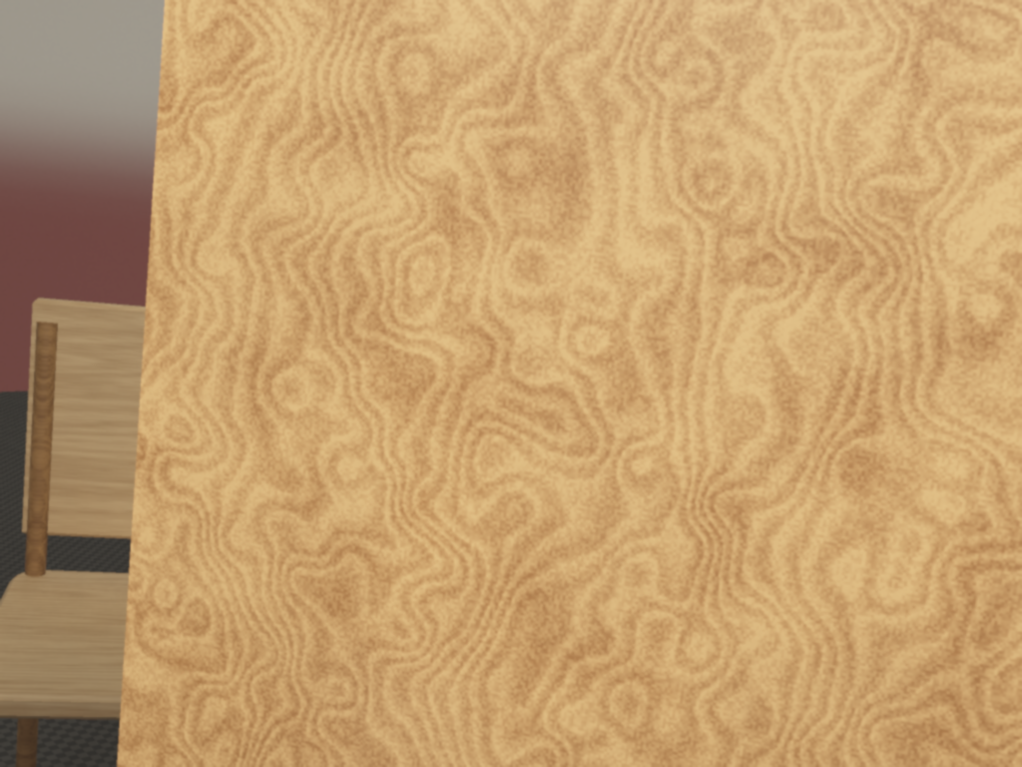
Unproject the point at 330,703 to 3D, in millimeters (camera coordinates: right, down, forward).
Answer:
(-32, 56, 227)

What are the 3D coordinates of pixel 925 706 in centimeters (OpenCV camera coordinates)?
(6.4, 5.0, 20.0)

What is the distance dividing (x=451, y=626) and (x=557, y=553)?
0.076ft

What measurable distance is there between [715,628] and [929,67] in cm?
9.2

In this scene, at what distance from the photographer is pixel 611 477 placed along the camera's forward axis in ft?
0.683

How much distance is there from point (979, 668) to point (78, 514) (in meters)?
1.766

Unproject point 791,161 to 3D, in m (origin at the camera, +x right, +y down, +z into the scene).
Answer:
(0.042, -0.033, 0.194)

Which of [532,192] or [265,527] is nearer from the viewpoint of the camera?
[532,192]

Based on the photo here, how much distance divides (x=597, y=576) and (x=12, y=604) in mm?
1659

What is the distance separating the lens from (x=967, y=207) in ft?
0.617

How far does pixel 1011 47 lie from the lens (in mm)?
184

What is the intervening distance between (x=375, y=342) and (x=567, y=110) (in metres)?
0.049

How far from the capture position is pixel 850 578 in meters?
0.200

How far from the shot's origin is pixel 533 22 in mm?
201

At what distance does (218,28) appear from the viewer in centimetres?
21.4

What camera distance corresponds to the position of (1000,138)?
0.609ft

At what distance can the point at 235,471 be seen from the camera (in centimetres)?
22.6

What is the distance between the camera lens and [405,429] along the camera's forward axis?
21.6 centimetres

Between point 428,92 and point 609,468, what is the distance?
0.220ft
